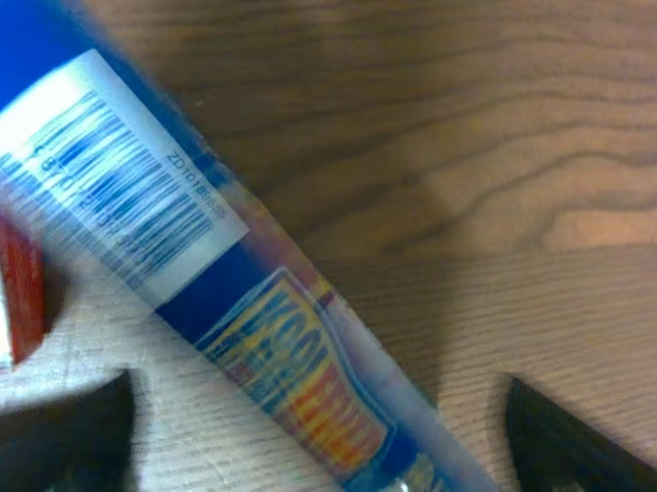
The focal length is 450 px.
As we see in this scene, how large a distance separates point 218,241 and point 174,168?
13 millimetres

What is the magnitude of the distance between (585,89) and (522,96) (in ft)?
0.11

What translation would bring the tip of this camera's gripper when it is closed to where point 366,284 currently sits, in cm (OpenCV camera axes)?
(1.8, -1.9, 8.7)

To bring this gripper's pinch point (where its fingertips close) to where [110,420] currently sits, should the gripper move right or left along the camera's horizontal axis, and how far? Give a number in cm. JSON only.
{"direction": "left", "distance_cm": 3.7}

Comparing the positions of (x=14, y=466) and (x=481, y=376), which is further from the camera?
(x=481, y=376)

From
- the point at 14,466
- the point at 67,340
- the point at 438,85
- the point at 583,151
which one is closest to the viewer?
the point at 14,466

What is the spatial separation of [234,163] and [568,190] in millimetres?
151

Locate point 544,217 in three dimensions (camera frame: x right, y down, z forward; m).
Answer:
(0.098, -0.013, 0.203)

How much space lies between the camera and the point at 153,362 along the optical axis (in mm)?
163

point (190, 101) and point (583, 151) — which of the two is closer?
point (190, 101)

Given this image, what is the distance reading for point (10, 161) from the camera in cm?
6.2

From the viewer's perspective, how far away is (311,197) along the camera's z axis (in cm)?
17.4

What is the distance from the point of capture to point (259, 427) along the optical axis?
0.574ft

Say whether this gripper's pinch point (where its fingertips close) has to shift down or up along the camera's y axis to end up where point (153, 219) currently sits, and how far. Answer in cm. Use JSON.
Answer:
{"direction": "up", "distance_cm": 3.8}

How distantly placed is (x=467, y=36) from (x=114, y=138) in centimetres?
17.0

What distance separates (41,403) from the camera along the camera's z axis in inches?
6.06

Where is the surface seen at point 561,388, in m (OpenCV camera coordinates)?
(0.110, 0.068, 0.211)

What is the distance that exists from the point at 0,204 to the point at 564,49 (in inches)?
8.92

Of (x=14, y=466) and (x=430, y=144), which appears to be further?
(x=430, y=144)

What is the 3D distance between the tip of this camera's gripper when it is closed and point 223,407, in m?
0.09

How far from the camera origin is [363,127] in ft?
0.58

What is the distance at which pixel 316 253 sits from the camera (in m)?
0.18

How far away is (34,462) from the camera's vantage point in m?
0.06

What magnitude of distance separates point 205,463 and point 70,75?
155mm

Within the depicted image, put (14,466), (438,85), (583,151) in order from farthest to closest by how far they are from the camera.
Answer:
(583,151), (438,85), (14,466)

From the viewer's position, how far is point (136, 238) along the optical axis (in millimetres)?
65

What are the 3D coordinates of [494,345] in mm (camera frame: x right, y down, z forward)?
(74, 44, 200)
